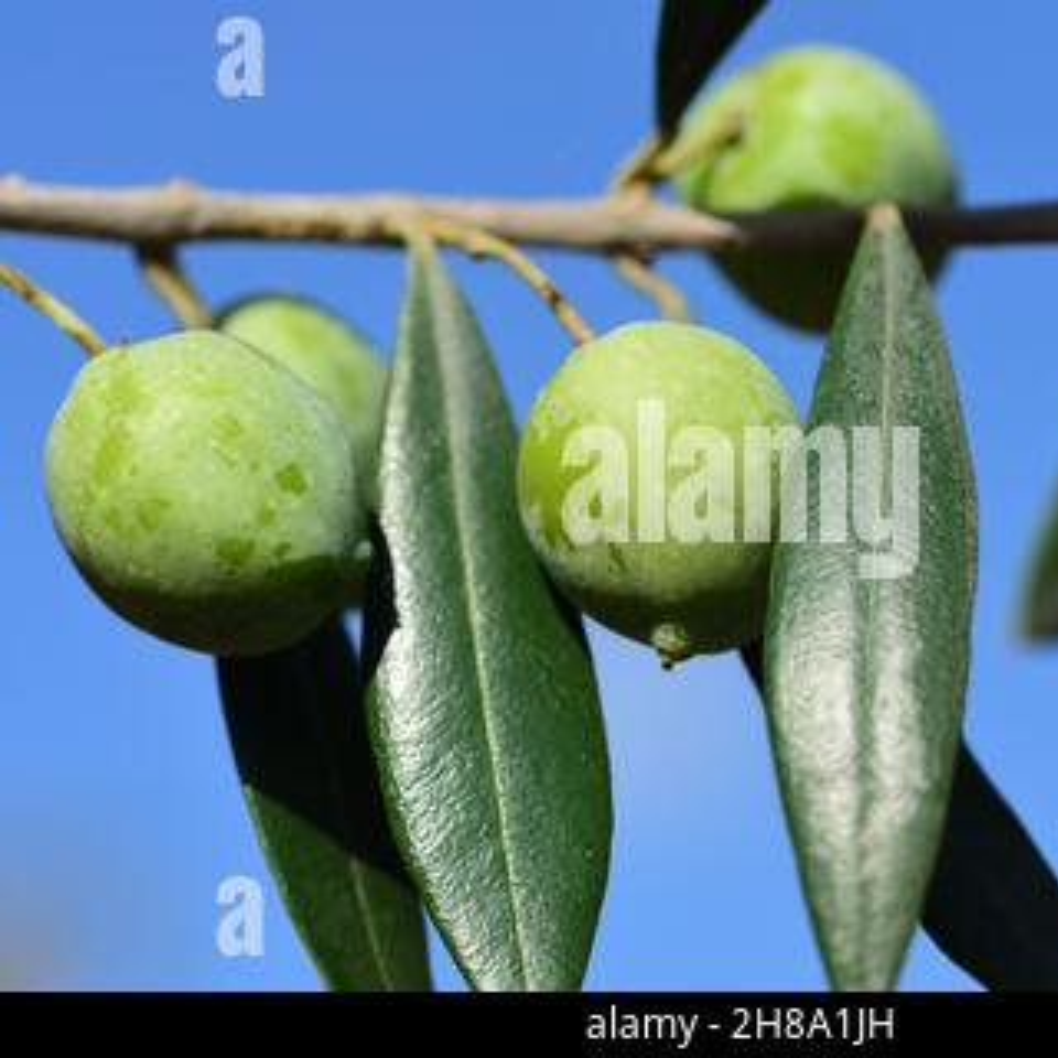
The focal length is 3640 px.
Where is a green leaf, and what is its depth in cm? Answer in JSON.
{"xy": [874, 629], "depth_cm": 22.5}
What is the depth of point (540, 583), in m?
0.251
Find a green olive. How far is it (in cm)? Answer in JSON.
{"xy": [206, 494], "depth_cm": 24.1}
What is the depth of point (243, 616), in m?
0.244
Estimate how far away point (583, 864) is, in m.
0.240
